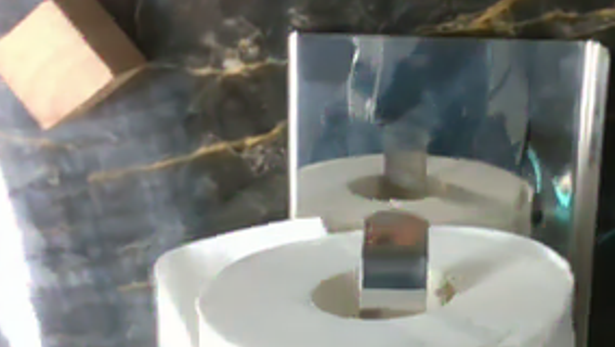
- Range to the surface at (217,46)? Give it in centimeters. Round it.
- 33 centimeters
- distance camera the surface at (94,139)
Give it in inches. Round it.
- 14 inches
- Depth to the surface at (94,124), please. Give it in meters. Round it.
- 0.34 meters
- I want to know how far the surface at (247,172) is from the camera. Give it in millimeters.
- 337 millimeters
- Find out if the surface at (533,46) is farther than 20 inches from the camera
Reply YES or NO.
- NO
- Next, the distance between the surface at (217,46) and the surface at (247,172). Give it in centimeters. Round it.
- 4 centimeters
